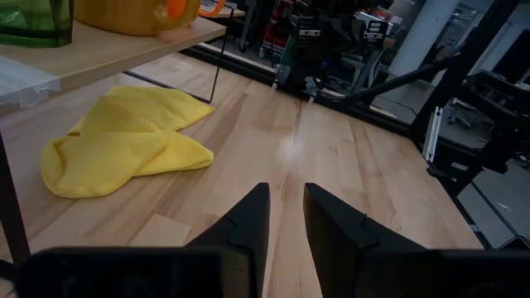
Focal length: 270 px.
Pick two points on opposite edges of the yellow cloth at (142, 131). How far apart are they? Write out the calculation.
Real span ≈ 26.1 cm
Edge pixels: (41, 160), (209, 113)
Span in the image = √((209 - 41)² + (160 - 113)²) = 174 px
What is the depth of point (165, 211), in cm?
28.9
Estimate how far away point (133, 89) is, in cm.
44.7
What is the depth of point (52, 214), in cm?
24.5
